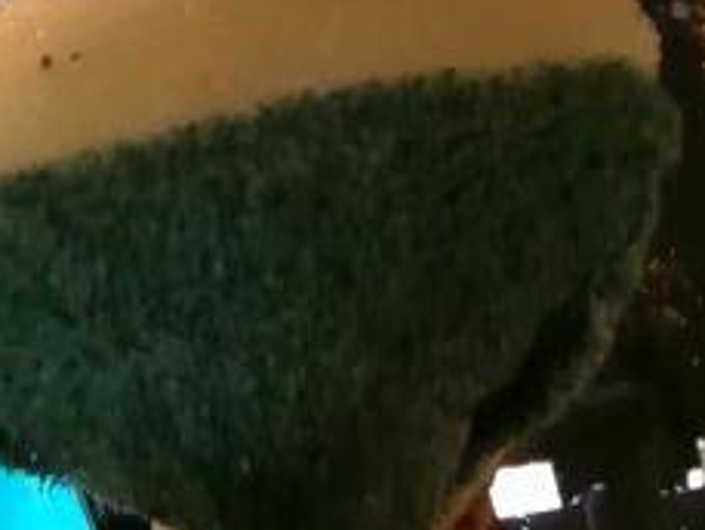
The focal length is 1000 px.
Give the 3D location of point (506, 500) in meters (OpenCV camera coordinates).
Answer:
(0.032, 0.049, 0.211)

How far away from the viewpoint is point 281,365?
0.223 feet

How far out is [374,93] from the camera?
0.064 m

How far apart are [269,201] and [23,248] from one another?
17 mm

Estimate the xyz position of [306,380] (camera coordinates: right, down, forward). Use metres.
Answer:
(-0.003, 0.008, 0.068)

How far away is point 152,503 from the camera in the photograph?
0.241ft

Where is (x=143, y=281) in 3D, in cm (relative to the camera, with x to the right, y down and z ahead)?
(-1.4, 0.1, 6.6)

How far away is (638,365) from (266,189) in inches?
5.89

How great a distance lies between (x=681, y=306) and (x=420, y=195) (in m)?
0.141

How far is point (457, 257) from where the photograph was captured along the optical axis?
0.223 ft

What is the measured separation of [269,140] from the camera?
2.50 inches

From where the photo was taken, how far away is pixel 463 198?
0.067 m

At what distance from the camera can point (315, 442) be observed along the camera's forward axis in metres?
0.070

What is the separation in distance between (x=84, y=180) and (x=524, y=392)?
3.7 centimetres

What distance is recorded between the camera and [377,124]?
0.209ft

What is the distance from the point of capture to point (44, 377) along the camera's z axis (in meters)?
0.069
